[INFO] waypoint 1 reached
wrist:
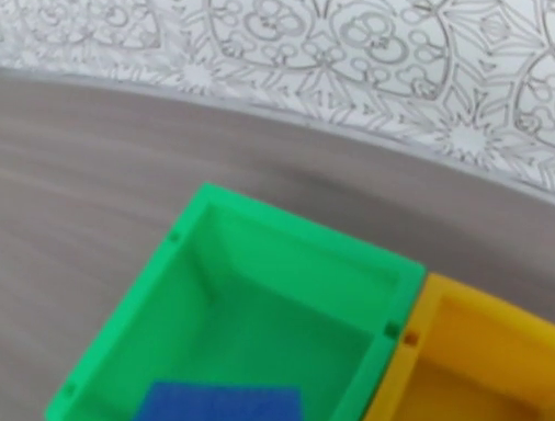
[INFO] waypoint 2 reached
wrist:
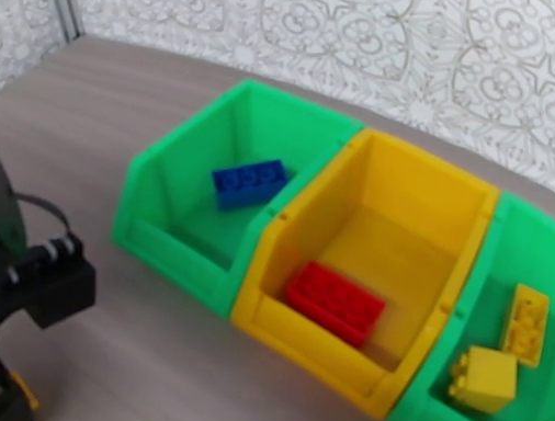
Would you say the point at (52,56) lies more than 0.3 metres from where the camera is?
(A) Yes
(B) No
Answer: (A) Yes
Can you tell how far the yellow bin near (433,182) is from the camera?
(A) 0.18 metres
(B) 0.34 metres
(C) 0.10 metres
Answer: (B) 0.34 metres
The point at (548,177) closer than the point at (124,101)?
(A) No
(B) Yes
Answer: (B) Yes
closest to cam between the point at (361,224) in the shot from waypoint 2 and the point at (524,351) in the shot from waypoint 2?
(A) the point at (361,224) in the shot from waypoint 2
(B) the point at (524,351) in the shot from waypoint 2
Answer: (B) the point at (524,351) in the shot from waypoint 2
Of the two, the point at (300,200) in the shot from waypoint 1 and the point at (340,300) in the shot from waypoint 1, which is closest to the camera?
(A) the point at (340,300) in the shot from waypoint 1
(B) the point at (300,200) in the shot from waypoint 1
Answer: (A) the point at (340,300) in the shot from waypoint 1
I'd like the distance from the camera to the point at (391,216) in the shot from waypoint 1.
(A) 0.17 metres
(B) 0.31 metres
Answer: (B) 0.31 metres
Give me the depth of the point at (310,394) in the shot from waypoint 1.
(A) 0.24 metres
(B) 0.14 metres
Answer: (A) 0.24 metres
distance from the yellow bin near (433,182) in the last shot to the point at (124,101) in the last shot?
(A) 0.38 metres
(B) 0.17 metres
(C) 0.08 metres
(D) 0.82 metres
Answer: (A) 0.38 metres
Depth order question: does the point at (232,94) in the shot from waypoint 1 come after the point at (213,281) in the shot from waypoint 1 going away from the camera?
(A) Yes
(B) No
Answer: (A) Yes
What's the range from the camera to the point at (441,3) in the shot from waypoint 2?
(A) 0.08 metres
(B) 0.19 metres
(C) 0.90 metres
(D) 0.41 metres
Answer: (D) 0.41 metres
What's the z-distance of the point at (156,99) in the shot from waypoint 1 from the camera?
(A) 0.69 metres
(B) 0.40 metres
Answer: (B) 0.40 metres
